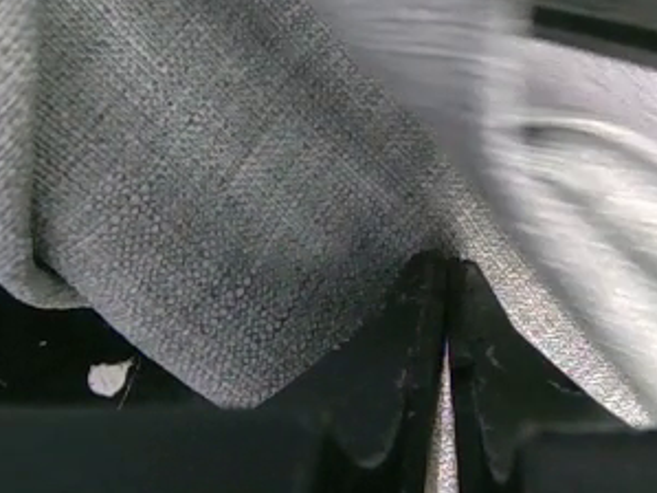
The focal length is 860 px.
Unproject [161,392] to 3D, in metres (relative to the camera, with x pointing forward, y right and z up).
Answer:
(0.140, -0.025, -0.022)

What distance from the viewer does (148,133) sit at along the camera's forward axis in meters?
0.13

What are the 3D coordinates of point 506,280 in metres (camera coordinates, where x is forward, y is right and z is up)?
(0.161, 0.034, -0.006)

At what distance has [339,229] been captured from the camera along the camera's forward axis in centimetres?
14.6

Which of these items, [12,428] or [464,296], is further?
[464,296]

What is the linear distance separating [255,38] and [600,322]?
0.268ft

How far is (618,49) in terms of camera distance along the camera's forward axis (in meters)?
0.07

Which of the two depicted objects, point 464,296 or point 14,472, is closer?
point 14,472

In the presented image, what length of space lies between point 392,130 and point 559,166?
3.0 cm

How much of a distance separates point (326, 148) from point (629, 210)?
0.06 metres

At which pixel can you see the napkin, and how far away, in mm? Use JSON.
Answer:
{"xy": [192, 141], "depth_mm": 131}

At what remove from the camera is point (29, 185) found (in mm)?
120

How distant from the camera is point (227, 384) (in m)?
0.14

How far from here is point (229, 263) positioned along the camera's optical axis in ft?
0.45

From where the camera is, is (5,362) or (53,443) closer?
(53,443)

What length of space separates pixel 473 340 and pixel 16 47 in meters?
0.07

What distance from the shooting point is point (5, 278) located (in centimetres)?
12.0

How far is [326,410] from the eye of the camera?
0.08 m
